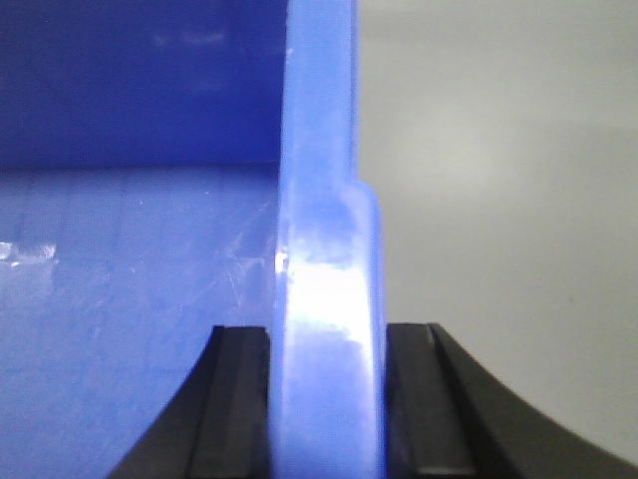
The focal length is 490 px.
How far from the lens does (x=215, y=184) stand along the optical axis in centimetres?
30.3

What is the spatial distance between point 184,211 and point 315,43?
19.4cm

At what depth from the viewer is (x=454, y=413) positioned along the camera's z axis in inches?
3.33

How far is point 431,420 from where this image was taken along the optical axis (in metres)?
0.083

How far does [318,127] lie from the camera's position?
0.117m

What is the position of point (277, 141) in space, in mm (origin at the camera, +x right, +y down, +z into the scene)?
(-22, -48, 287)

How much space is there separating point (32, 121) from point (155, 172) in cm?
7.1

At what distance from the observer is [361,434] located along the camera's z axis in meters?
0.087

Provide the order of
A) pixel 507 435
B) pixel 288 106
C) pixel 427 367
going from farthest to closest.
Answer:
pixel 288 106, pixel 427 367, pixel 507 435

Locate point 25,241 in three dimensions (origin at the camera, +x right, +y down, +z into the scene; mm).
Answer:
(-176, 12, 302)

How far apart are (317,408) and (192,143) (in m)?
0.224

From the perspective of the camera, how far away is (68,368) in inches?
10.80

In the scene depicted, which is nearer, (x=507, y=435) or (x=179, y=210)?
(x=507, y=435)

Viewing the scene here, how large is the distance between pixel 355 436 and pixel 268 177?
0.758 ft

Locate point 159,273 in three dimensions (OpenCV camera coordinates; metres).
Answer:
(-0.090, 0.030, 0.285)

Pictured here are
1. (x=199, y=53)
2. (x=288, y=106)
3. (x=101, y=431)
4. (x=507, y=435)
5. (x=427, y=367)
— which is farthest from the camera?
(x=101, y=431)

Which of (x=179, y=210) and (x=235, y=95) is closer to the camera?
(x=235, y=95)

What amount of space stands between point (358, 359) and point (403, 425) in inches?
0.59

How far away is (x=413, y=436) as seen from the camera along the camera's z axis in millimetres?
79

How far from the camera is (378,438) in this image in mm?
87

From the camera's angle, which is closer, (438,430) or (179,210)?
(438,430)

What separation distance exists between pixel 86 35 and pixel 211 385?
0.594 feet

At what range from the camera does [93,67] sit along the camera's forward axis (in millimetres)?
229
